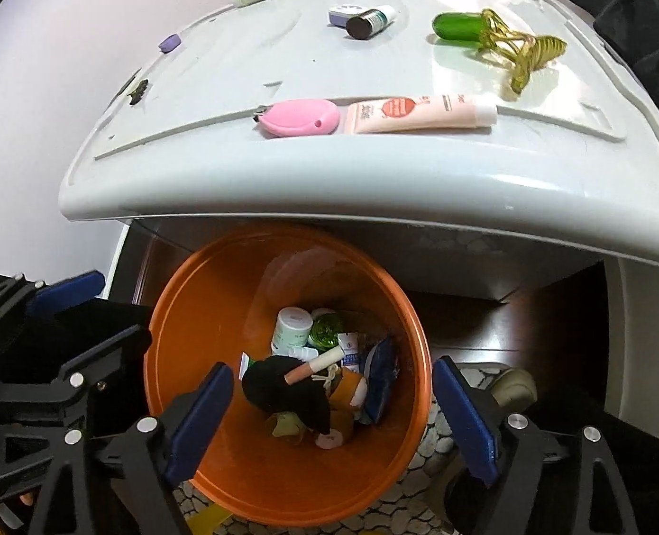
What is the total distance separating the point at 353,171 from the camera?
0.410ft

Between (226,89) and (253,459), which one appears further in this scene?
(253,459)

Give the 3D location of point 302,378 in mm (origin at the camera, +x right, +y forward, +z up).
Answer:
(-34, 342, -137)

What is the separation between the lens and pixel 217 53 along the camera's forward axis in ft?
0.803

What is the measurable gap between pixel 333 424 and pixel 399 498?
196mm

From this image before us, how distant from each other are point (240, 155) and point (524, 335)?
1.472 feet

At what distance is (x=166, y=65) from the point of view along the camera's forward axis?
29.2cm

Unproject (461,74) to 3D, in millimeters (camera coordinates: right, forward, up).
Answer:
(82, 141, 125)

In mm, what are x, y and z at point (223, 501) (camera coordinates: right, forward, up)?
(-84, 159, -178)

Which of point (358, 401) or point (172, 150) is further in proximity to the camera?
point (358, 401)

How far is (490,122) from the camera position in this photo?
11.5 centimetres

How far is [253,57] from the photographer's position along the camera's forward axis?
0.211 meters

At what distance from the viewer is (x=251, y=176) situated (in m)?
0.142

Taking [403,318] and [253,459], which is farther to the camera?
[253,459]

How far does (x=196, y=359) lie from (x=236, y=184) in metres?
0.220

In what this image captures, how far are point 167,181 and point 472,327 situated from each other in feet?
1.404

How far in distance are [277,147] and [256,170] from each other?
0.017m

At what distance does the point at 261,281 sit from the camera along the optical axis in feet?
1.145

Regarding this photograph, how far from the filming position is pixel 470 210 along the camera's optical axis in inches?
4.43

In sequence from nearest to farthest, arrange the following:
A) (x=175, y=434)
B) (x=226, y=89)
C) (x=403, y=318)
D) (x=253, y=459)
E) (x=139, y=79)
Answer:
(x=175, y=434), (x=403, y=318), (x=226, y=89), (x=253, y=459), (x=139, y=79)

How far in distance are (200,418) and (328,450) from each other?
279 mm

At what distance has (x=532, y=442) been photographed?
0.174 ft

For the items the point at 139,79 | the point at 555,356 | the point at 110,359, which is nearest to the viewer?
the point at 110,359
